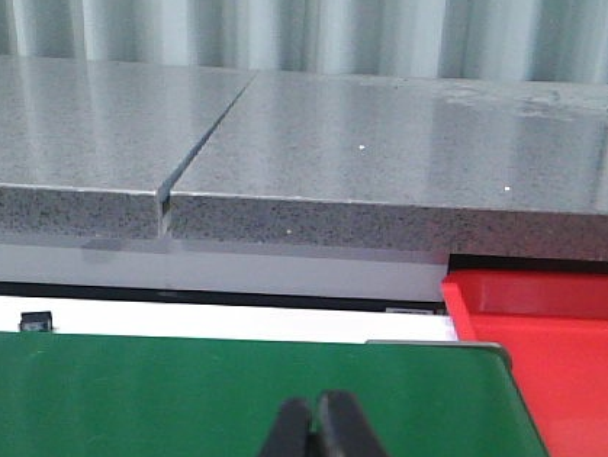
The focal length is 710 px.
> How far do you reckon the surface at (x=589, y=209) is from the surface at (x=520, y=26)? Reply in plain English.
Straight line: 22.1 in.
> What depth does the camera see the surface at (x=351, y=350) at? Reply in plain English.
It's roughly 14.9 in from the lens.
> If you stretched a string from the surface at (x=169, y=153) straight to the surface at (x=19, y=34), how long would it be? Reply in plain English.
It's about 21.8 in.
> What distance is the surface at (x=520, y=26) from the camera at? Reply in plain English.
Looks like 39.9 in.
> Given the surface at (x=169, y=153) and the surface at (x=589, y=209), return the one farther from the camera. Reply in plain English.
That would be the surface at (x=169, y=153).
> What's the camera depth reading for the surface at (x=459, y=415)? Reply in plain English.
Approximately 12.9 in.
> Which one is closer up, the surface at (x=45, y=415) or the surface at (x=19, y=34)? Reply in plain English.
The surface at (x=45, y=415) is nearer.
